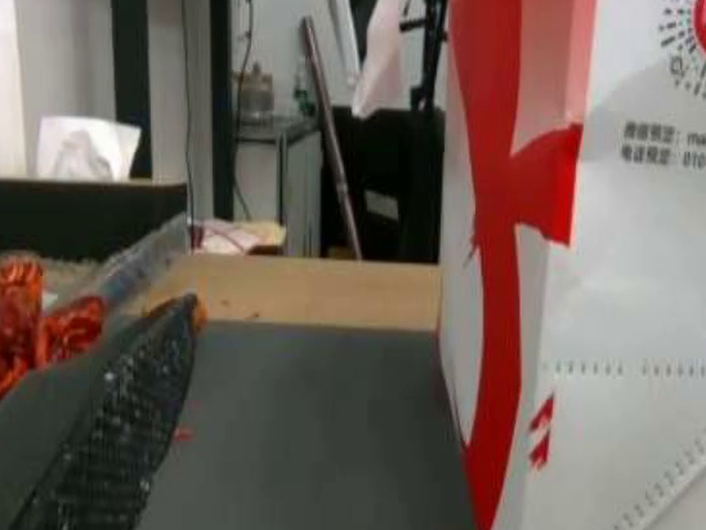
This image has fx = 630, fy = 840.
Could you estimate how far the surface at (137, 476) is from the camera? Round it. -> 10 cm.
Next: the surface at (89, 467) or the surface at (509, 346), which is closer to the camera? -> The surface at (89, 467).
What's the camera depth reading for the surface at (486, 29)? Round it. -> 28 cm.
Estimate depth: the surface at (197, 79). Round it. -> 142 cm.
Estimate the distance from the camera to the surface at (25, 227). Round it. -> 77 cm.
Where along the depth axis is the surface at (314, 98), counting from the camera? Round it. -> 279 cm.
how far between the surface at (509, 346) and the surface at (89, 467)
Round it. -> 20 cm.
